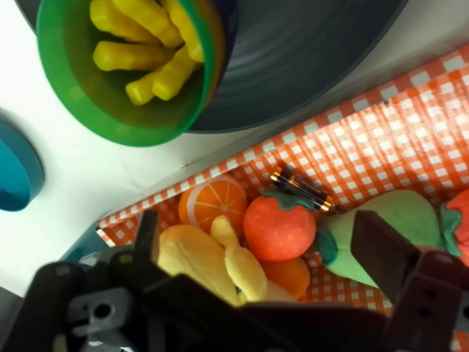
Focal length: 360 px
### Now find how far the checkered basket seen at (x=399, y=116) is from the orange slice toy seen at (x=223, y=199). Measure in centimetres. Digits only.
12.6

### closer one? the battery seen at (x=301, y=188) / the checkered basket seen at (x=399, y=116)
checkered basket

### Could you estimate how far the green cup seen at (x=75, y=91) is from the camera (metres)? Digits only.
0.172

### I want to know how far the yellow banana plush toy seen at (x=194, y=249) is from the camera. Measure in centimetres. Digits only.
24.0

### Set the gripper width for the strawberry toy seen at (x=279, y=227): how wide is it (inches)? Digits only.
2.0

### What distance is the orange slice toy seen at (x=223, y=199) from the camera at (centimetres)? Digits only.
26.6

